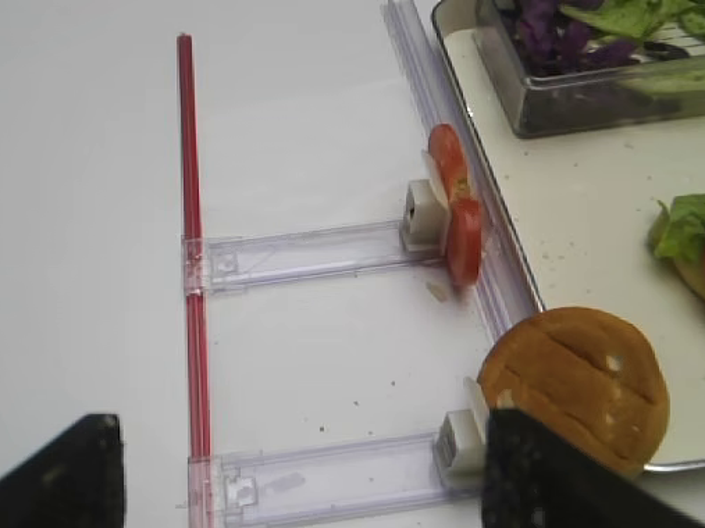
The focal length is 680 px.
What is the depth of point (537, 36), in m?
0.480
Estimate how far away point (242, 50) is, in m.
0.520
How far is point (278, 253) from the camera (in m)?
0.411
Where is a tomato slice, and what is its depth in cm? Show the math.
Location: (466, 228)
Endpoints: (463, 198), (463, 285)
Size in the image = 285 - 198 = 87 px
Real size ≈ 4.5 cm
Distance = focal length · real size / size in the image = 680 · 4.5 / 87 = 35.2 cm
